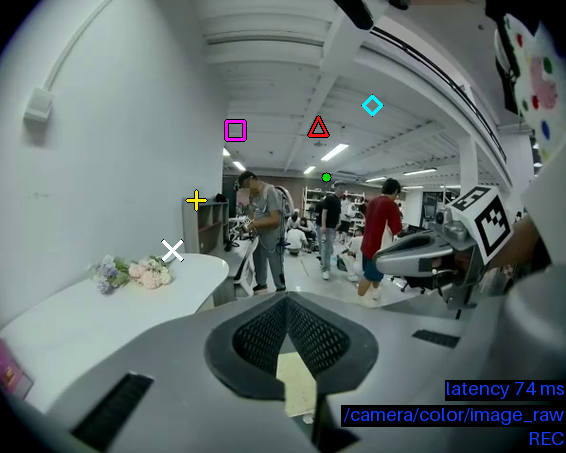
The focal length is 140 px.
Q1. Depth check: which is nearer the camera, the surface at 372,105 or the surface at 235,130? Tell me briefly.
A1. The surface at 372,105 is nearer.

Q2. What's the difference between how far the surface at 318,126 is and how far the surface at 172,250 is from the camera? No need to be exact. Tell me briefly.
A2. The surface at 318,126 is farther by 2.0 m.

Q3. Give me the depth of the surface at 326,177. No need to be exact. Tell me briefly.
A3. Depth: 5.5 m.

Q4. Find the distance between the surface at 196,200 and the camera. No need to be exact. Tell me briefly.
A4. It's roughly 1.0 m from the lens.

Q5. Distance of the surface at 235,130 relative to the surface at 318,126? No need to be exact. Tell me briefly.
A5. Looks like 2.1 m.

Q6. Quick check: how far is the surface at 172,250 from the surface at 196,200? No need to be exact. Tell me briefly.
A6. Best guess: 0.4 m.

